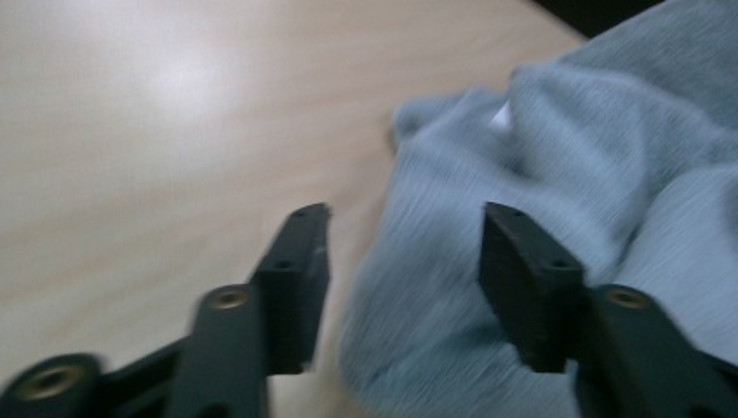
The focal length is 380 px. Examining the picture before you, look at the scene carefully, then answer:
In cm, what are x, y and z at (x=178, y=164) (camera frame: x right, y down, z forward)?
(-10.2, -2.4, 20.0)

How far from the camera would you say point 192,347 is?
2.21 inches

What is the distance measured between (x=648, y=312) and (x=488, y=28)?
418mm

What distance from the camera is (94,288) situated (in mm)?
156

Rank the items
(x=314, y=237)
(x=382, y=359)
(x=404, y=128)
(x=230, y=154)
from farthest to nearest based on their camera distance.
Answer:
(x=404, y=128) → (x=230, y=154) → (x=382, y=359) → (x=314, y=237)

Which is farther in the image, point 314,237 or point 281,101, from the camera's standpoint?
point 281,101

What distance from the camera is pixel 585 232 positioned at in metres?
0.176

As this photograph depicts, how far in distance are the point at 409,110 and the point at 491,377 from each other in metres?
0.195

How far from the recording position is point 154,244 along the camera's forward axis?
6.82 inches

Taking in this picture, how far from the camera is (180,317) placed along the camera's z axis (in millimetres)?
160

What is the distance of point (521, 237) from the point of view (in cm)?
8.4

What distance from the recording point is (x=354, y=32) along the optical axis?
0.324m

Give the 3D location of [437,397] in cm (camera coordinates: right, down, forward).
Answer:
(2.4, 6.7, 13.3)

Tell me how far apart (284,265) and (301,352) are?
1.8 cm

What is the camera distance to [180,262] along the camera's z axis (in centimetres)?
17.3

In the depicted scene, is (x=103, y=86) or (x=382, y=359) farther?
(x=103, y=86)

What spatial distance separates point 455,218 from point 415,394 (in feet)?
0.231

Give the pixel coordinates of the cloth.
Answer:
(559, 157)
